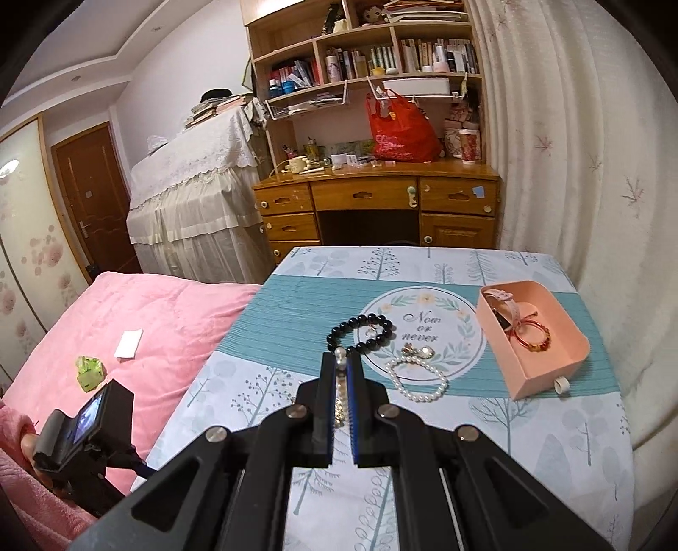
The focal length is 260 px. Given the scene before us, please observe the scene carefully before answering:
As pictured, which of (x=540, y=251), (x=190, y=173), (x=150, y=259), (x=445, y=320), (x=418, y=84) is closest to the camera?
(x=445, y=320)

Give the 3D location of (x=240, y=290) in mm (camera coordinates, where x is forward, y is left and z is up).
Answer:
(786, 316, 4)

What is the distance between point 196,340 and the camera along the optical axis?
2.058 feet

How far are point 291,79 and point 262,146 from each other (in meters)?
0.452

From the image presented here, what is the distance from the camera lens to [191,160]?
4.313ft

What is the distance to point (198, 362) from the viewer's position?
579 millimetres

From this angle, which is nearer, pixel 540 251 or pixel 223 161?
pixel 540 251

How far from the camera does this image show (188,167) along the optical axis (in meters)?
1.330

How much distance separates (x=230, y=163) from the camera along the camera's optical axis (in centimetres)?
124.0

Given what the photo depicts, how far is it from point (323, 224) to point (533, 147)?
1022mm

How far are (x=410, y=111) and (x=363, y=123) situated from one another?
485 mm

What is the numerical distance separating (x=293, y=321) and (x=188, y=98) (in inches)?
84.33

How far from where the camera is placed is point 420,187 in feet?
3.197

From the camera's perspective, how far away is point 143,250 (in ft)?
5.932

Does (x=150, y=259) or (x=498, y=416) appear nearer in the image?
(x=498, y=416)

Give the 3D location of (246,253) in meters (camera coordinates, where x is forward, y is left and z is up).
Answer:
(1.414, 0.539, 0.219)

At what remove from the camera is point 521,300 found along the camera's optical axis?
365 mm
